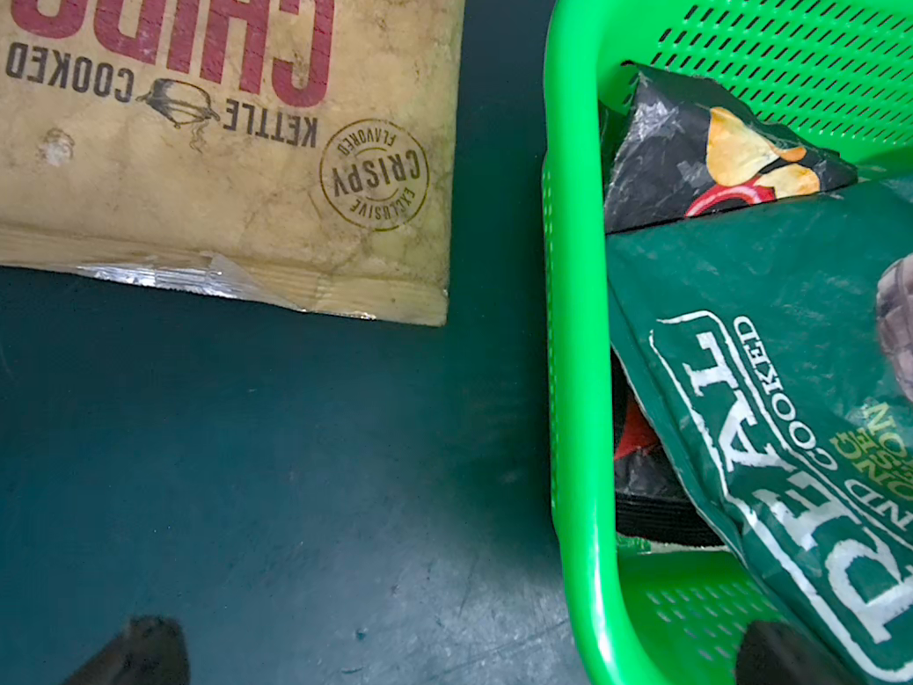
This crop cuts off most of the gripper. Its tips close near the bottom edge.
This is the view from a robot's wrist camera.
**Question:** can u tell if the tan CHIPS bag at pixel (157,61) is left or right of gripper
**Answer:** left

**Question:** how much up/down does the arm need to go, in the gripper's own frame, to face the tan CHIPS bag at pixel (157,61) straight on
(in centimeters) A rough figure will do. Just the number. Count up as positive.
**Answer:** 7

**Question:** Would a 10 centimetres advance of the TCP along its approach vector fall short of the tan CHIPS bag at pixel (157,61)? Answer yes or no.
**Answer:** yes

